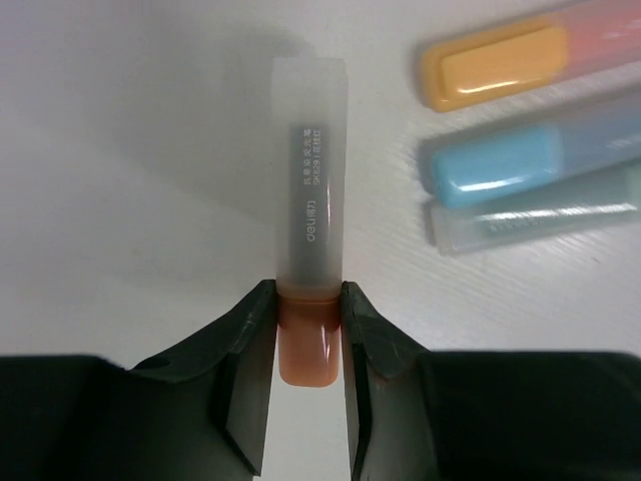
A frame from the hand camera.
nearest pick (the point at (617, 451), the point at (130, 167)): The point at (617, 451)
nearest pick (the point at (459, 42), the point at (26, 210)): The point at (459, 42)
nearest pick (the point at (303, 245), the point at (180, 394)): The point at (180, 394)
